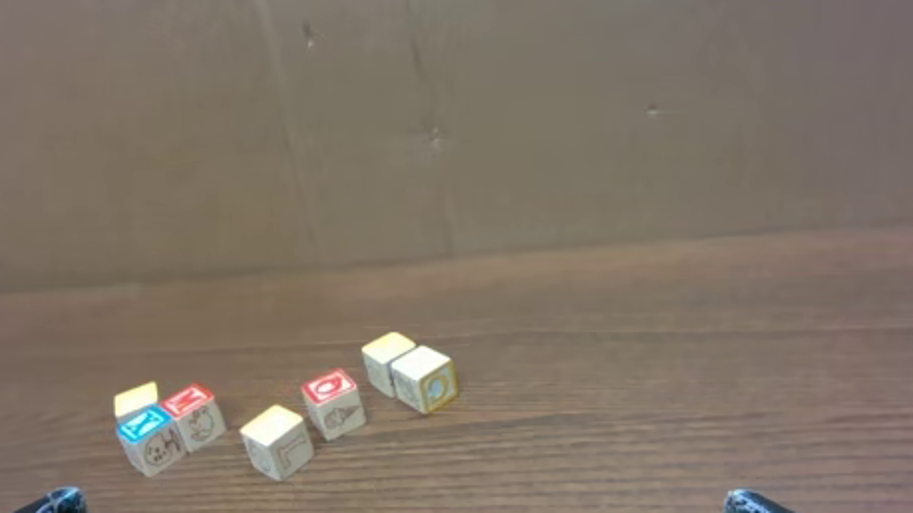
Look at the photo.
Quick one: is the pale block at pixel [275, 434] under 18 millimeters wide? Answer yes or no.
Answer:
no
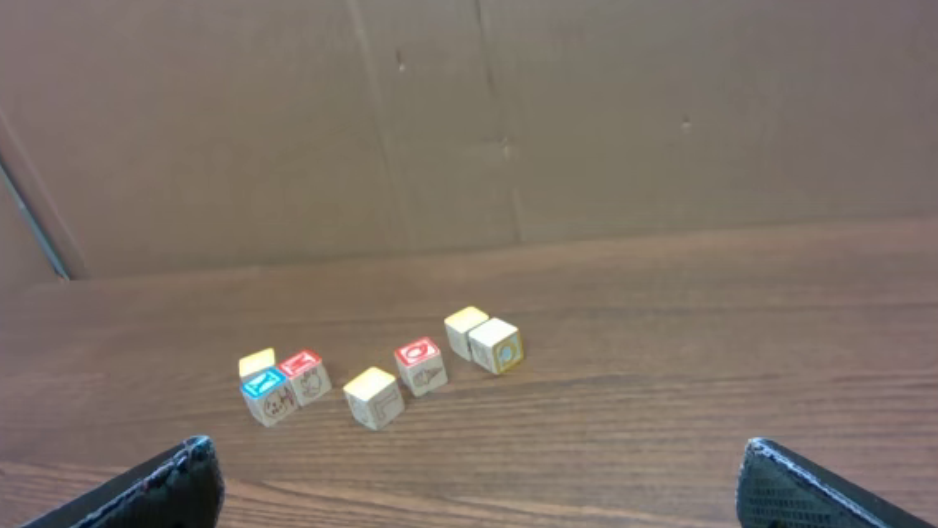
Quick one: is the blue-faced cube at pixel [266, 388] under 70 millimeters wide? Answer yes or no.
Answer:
yes
